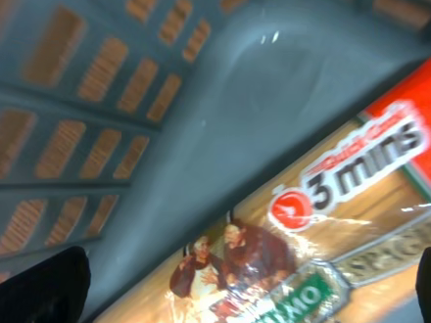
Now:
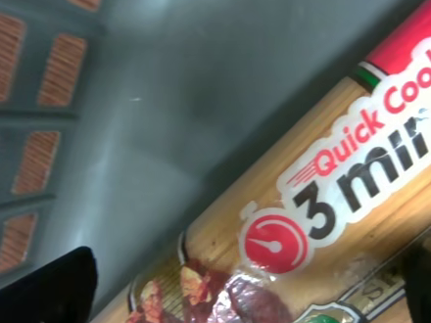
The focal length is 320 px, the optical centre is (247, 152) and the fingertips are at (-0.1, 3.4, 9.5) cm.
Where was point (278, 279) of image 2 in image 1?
[290, 234]
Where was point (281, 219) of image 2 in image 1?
[298, 194]
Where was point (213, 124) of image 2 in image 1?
[250, 146]
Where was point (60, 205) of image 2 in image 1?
[132, 192]
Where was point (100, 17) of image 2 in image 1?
[193, 67]
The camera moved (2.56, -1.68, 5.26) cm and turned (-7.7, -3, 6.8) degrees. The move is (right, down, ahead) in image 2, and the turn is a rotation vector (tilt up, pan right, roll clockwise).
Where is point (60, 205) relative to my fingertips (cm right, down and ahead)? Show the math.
Match in image 1: (132, 192)
Lens distortion: small
Without the rotation = (132, 192) rotated by (7.7, 3, -6.8) degrees = (154, 161)
Shift in x = 154 - 60 = 94 px
Pixels from centre = 154 - 247 = -93 px
Depth = (focal length · move right - pixels from centre · move ahead) / shift = (320 · 2.56 - (-93) · 5.26) / 94 = (819.2 - (-489.18)) / 94 = 1308.38 / 94 = 13.9 cm
Right of the camera ≈ -8.3 cm
Down from the camera ≈ 2.3 cm
Offset = (right, down, depth) - fingertips = (-8.3, 2.3, 13.9) - (-0.1, 3.4, 9.5) = (-8.2, -1.1, 4.4) cm
Between the fingers? no
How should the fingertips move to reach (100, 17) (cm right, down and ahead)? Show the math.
Match in image 1: (193, 67)
Lens distortion: small
Without the rotation = (193, 67) rotated by (7.7, 3, -6.8) degrees = (195, 26)
Shift in x = 195 - 100 = 95 px
Pixels from centre = 195 - 247 = -52 px
Depth = (focal length · move right - pixels from centre · move ahead) / shift = (320 · 2.56 - (-52) · 5.26) / 95 = (819.2 - (-273.52)) / 95 = 1092.72 / 95 = 11.5 cm
Right of the camera = (x - centre x) · depth / focal length = (100 - 247) · 11.5 / 320 = -5.3 cm
Down from the camera = (y - centre y) · depth / focal length = (17 - 152) · 11.5 / 320 = -4.9 cm
Offset = (right, down, depth) - fingertips = (-5.3, -4.9, 11.5) - (-0.1, 3.4, 9.5) = (-5.2, -8.3, 2.0) cm
Between the fingers? no
